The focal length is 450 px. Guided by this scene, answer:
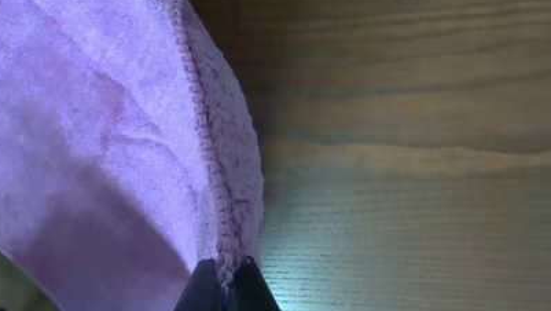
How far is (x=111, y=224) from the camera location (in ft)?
0.871

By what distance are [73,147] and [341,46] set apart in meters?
0.166

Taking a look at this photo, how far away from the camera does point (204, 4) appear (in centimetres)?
23.9

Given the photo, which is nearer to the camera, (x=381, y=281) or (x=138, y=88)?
(x=138, y=88)

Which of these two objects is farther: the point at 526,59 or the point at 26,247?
the point at 26,247

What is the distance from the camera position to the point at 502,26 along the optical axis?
0.231 meters

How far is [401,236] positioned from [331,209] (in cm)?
4.0

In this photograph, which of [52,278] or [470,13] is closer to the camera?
[470,13]

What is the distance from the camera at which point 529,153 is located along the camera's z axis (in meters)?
0.244

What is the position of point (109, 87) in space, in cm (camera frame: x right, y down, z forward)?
(-9.6, -3.9, 24.5)

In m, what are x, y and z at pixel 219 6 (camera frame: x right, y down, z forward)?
(-0.031, -0.082, 0.239)

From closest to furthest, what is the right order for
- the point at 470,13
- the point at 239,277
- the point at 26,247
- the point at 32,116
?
the point at 239,277
the point at 470,13
the point at 32,116
the point at 26,247

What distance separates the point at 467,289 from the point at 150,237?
0.591 feet

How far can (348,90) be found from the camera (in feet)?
0.799

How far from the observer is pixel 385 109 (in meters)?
0.244

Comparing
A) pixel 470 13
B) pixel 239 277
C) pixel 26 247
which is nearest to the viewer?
pixel 239 277

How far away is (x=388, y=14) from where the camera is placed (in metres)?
0.233

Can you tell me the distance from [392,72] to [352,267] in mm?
112

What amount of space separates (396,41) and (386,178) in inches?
2.85

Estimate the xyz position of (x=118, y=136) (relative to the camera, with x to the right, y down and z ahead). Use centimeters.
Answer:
(-9.1, -1.1, 25.0)

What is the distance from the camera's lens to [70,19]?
9.34 inches

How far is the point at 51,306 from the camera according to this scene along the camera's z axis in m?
0.293

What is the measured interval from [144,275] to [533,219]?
0.217m
